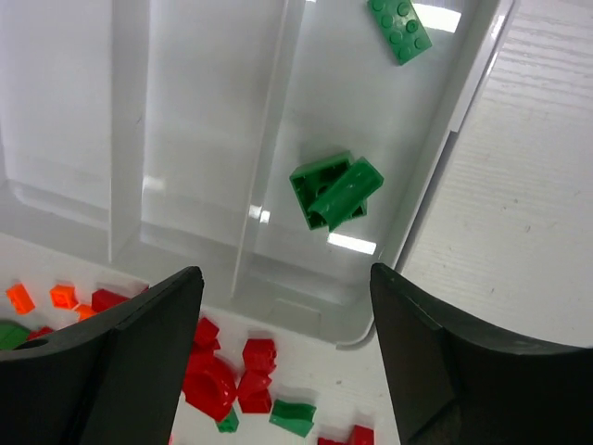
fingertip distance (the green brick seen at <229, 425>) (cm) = 22.5
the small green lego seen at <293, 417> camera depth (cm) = 28.4
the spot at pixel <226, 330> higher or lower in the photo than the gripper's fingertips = lower
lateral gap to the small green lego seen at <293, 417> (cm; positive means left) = -0.1
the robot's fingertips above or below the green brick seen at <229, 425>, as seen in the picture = above
